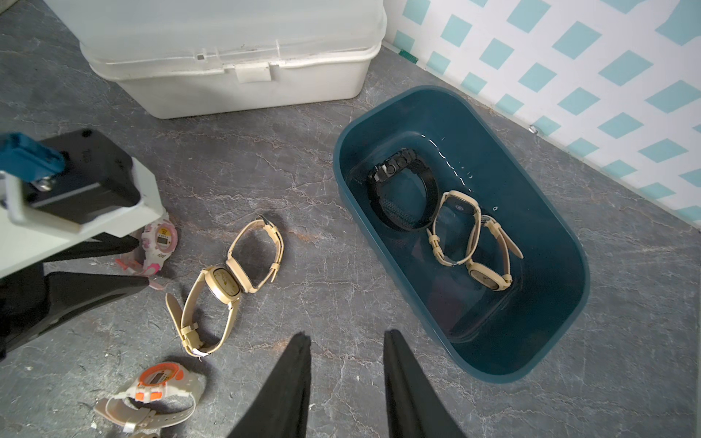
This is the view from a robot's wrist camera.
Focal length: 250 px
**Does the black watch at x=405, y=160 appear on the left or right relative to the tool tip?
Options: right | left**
right

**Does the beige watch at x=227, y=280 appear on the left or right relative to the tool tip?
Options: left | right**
left

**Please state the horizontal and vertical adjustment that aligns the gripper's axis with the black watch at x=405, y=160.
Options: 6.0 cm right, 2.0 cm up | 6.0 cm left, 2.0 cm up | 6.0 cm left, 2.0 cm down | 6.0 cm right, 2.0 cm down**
6.0 cm right, 2.0 cm up

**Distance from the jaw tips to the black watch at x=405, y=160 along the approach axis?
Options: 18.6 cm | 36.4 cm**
18.6 cm

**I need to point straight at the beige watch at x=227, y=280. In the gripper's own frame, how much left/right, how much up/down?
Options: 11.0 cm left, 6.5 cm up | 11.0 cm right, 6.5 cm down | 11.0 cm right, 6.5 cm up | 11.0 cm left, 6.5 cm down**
11.0 cm left, 6.5 cm down

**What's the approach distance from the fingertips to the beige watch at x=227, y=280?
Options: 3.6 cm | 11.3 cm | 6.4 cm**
11.3 cm

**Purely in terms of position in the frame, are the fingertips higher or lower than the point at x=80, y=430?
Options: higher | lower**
higher

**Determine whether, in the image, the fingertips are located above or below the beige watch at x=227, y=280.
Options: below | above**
below

